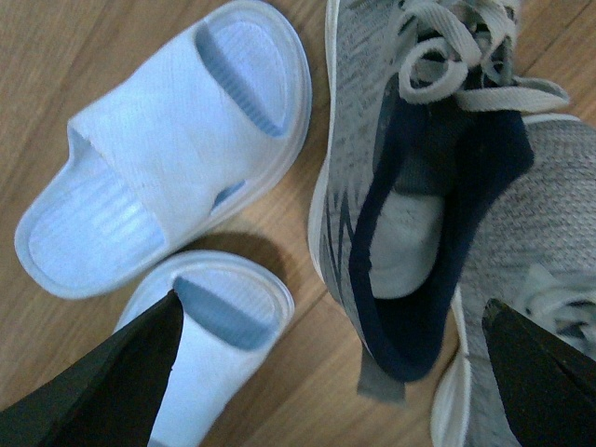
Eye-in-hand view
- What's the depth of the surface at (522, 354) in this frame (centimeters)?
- about 8.3 cm
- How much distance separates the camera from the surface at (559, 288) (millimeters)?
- about 172 mm
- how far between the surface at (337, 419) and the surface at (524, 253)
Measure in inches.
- about 7.3 in
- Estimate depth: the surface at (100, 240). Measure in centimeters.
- about 24.6 cm
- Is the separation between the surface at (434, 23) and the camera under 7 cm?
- no
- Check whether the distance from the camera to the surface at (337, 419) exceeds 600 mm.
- no
